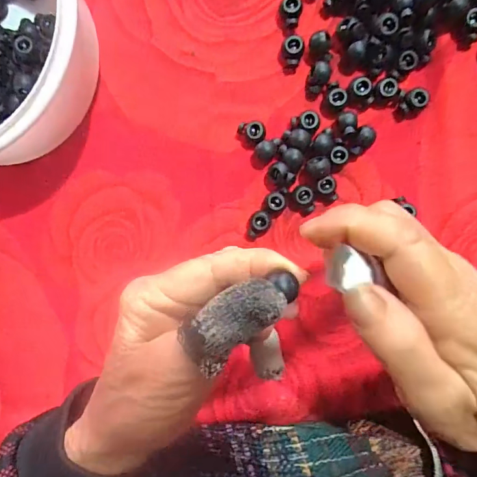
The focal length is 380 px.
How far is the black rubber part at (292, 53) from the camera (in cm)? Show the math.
Edge pixels: (294, 34), (290, 72)
True size ≈ 2.6 cm
Apparent size = sqrt((294 - 290)^2 + (72 - 34)^2) = 38 px
Depth = focal length * true size / apparent size = 380 * 2.6 / 38 = 26.0 cm
